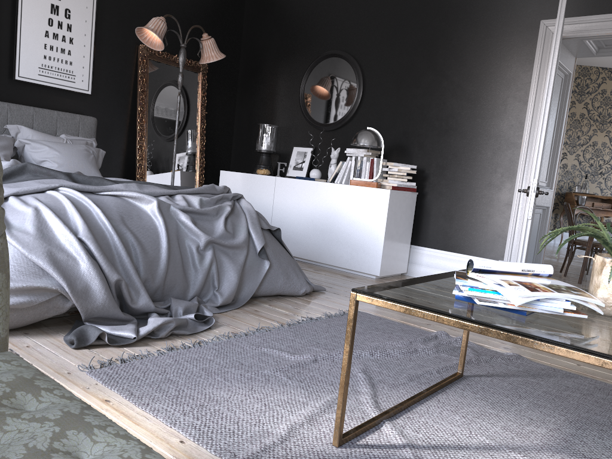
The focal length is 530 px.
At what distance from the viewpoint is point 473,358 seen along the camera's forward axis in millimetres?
2930

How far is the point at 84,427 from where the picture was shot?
3.04 ft

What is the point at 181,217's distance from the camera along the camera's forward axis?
3.42 m

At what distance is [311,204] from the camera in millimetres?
5628

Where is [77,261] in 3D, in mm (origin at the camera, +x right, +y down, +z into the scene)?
(-1177, 110, 2735)

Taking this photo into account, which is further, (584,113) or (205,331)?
(584,113)

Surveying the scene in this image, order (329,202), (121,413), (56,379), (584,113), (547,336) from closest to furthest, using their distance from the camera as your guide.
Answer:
(547,336) → (121,413) → (56,379) → (329,202) → (584,113)

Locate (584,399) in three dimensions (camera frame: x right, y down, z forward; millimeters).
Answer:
(1340, 766, 2546)

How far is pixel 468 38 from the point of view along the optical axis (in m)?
5.18

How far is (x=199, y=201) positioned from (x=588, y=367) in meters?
2.67

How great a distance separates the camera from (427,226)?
5503 mm

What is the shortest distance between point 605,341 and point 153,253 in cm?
244

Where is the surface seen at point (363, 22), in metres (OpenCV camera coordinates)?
(0.64, -2.44, 5.93)

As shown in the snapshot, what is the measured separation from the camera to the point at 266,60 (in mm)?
6866

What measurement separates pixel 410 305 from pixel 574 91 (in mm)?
11656

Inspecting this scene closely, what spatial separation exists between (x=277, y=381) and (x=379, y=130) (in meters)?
4.05

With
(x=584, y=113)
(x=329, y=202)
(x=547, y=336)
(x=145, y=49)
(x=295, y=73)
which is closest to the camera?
(x=547, y=336)

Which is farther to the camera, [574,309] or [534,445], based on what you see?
[534,445]

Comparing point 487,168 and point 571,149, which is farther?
point 571,149

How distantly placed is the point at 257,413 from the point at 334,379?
528 millimetres

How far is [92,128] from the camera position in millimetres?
5543

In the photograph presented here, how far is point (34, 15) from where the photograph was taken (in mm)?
5036

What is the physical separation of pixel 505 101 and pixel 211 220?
3.08 m
